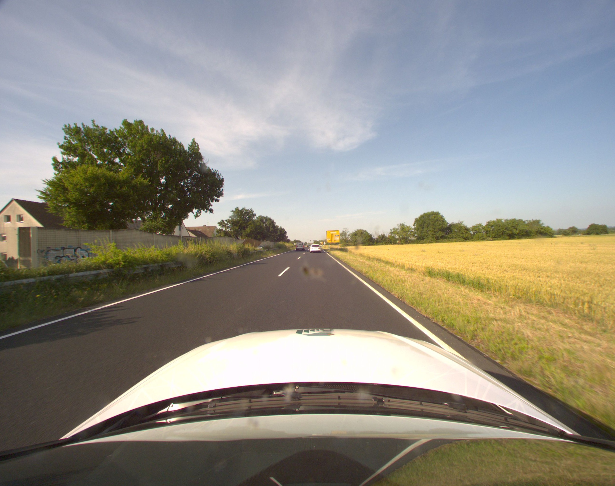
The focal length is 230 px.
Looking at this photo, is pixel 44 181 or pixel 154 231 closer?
pixel 44 181

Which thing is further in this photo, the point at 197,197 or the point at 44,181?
the point at 197,197

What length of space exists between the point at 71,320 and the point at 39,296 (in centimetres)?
212

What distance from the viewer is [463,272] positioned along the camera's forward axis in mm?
11723

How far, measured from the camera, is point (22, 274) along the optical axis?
5.82m

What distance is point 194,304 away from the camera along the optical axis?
19.2 feet

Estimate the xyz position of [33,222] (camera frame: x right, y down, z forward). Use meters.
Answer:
(-42.78, -2.94, 35.40)

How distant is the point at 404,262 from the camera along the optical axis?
1904 centimetres

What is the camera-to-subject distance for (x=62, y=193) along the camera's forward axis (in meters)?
22.9

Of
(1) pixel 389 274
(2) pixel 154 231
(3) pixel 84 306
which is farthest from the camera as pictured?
(2) pixel 154 231

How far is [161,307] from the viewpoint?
565 centimetres

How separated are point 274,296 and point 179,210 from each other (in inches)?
1378

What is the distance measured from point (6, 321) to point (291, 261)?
15.7m

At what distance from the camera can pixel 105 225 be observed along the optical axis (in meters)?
25.1

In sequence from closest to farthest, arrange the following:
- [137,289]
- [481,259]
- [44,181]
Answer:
[137,289] < [481,259] < [44,181]

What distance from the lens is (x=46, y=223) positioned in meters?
36.3

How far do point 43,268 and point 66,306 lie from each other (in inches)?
56.0

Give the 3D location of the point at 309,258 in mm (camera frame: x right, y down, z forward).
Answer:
(-253, 1746, 24283)

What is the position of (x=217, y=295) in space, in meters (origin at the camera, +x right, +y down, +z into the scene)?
(-2.88, 1.62, 7.00)

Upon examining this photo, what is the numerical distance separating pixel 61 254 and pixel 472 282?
91.5 feet

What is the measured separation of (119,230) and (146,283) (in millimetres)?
19664

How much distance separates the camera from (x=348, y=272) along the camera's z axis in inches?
471

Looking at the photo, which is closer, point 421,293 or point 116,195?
point 421,293
